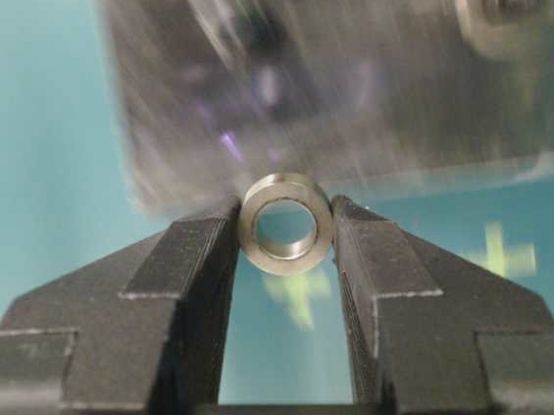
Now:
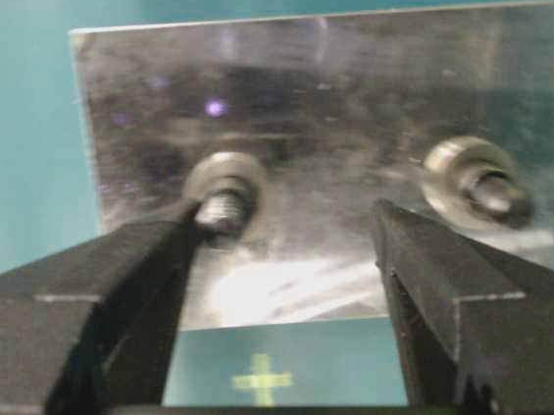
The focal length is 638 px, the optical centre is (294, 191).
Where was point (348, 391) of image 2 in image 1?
hidden
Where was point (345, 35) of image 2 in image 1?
out of view
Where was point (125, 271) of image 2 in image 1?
on the gripper
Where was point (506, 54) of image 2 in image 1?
out of view
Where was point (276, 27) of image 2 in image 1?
out of view
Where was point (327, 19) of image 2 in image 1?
out of view
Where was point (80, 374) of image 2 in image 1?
on the gripper
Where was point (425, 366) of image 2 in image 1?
on the gripper
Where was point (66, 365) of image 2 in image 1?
on the gripper
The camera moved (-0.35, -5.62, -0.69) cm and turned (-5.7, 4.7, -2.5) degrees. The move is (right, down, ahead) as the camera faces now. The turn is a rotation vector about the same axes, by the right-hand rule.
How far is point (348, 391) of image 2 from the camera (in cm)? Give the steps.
Same point in image 1: hidden, so can't triangulate
Depth ≈ 24.8 cm
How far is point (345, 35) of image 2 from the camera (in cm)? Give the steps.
Same point in image 1: out of view, so can't triangulate
Depth ≈ 19.1 cm
